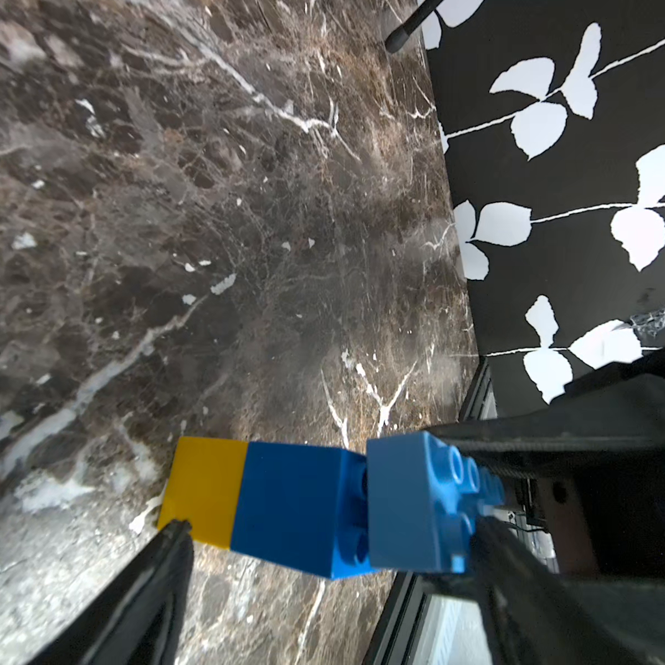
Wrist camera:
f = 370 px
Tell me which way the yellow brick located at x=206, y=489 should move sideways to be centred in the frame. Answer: right
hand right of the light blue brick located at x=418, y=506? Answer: no
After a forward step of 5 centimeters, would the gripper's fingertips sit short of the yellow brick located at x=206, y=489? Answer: no
